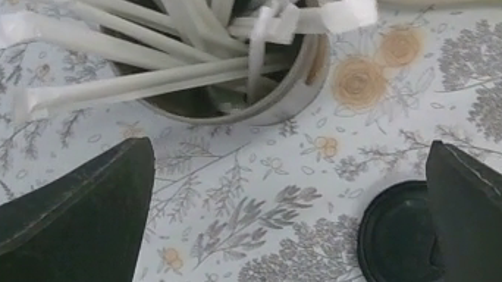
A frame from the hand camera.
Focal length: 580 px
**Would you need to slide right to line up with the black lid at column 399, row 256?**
Yes

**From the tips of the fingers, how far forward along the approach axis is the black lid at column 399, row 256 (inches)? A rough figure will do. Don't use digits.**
Three inches

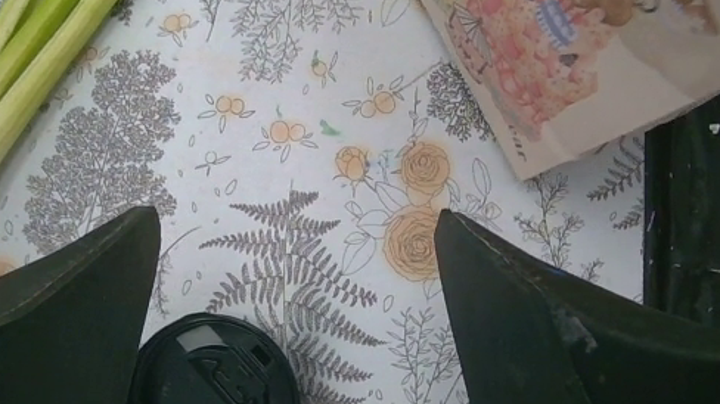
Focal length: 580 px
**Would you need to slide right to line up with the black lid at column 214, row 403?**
No

